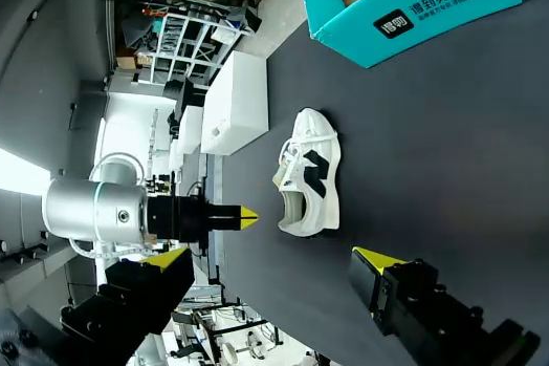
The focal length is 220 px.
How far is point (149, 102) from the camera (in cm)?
440.1
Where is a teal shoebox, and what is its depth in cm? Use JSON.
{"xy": [363, 28], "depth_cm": 28.2}
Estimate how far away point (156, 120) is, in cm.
383.5
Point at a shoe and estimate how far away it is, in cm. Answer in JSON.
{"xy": [309, 159], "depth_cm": 44.8}
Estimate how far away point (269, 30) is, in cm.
250.9
